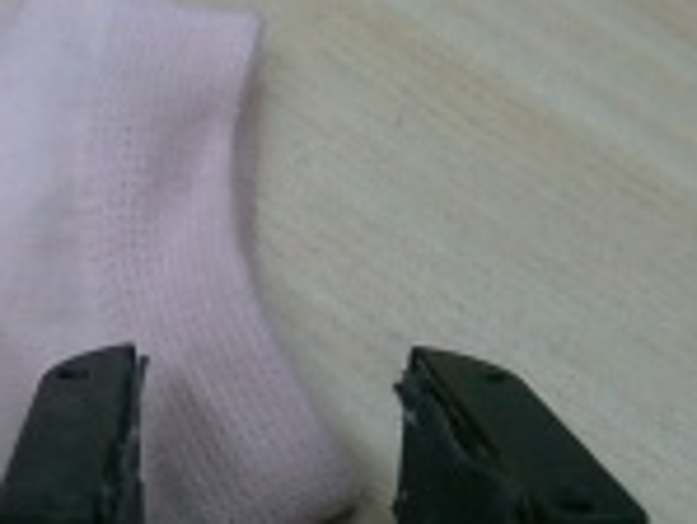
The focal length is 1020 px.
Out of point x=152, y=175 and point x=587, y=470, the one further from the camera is point x=152, y=175.
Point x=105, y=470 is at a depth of 0.072 metres.
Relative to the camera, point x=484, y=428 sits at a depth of 0.082 metres.
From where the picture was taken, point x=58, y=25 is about 0.131 metres away.
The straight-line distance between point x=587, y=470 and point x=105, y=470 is 0.035 metres.
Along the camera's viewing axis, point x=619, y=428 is 0.124 metres out.
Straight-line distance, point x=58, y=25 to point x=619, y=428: 0.086 metres.
